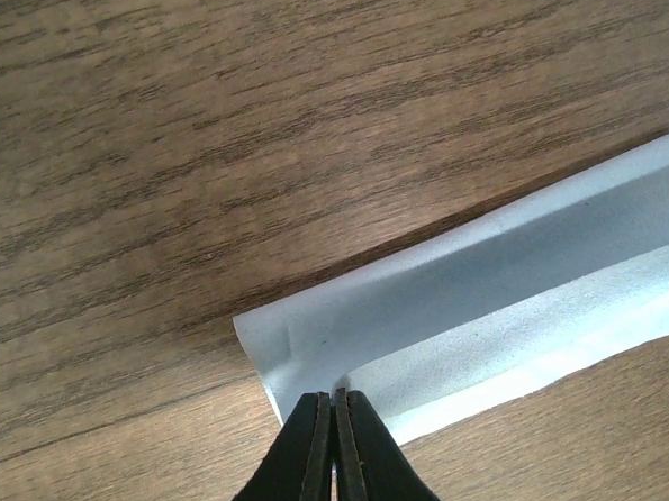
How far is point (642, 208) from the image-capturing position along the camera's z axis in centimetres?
12.5

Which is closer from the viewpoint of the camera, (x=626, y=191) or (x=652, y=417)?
(x=626, y=191)

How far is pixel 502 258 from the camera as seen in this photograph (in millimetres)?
122

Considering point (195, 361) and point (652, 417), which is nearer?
point (195, 361)

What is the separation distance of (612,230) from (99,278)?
140 mm

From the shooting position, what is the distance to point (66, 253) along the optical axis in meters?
0.108

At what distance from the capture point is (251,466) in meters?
0.128

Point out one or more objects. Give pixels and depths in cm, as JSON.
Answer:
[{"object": "cloth", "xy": [472, 309], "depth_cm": 12.2}]

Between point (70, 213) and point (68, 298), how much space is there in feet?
0.071

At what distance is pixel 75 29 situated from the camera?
9.9cm

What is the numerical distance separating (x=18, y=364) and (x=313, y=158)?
0.093m

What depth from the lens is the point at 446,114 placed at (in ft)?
0.380

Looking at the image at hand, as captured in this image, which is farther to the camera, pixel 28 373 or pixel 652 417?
pixel 652 417

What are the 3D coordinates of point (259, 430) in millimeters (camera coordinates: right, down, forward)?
(-22, 52, 126)

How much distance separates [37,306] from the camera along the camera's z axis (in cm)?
11.0

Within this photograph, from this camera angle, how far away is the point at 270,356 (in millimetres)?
119

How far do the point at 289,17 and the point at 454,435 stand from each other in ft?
0.417

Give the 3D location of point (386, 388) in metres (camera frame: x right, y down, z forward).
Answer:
(0.014, 0.039, 0.123)
